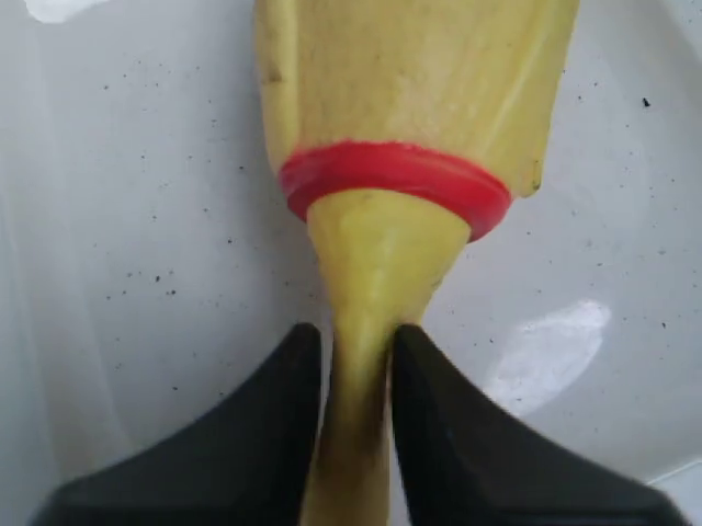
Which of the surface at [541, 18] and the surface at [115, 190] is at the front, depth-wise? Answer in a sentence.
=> Comparing the surface at [541, 18] and the surface at [115, 190], the smaller distance from the camera belongs to the surface at [541, 18].
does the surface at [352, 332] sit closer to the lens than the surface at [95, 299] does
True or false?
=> true
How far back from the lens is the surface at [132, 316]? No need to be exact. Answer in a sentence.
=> In this image, the depth of the surface at [132, 316] is roughly 178 mm.
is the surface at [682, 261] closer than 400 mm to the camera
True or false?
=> true
